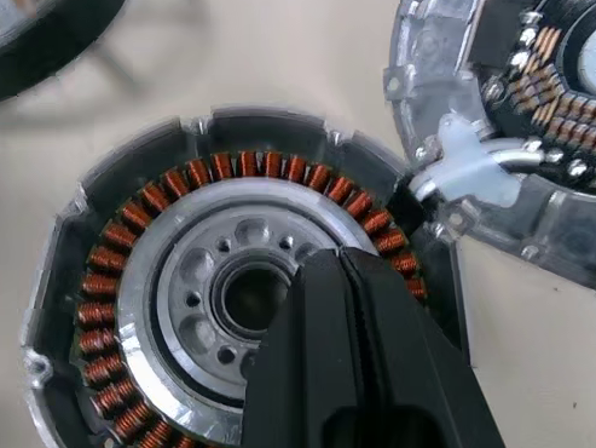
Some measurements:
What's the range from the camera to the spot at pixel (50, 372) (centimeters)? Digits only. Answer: 9.0
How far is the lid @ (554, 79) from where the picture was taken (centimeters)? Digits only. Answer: 10.1
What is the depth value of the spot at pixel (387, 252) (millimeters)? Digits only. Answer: 114
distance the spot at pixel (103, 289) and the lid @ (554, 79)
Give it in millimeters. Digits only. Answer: 105
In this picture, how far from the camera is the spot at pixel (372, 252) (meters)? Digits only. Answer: 0.112
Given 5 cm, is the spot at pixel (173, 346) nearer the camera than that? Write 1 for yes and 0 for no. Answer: 0
